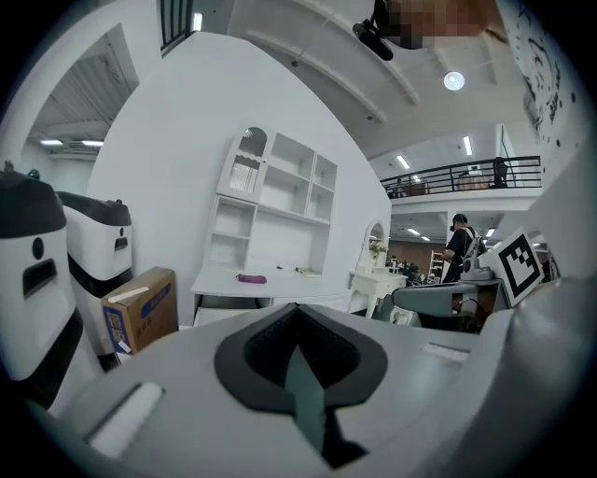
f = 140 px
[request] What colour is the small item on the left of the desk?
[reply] It is purple.
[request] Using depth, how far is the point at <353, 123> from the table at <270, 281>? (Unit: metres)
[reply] 5.55
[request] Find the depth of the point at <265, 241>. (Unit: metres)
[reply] 1.23
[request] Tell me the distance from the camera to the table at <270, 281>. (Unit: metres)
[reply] 0.86
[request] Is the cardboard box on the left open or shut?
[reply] The cardboard box looks shut.
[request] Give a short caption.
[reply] Fisheye gripper view of a room with a white desk and shelves
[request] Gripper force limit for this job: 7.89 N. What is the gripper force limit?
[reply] The gripper force limit is 7.89 N.
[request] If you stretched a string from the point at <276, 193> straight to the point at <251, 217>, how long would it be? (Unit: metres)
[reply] 0.38
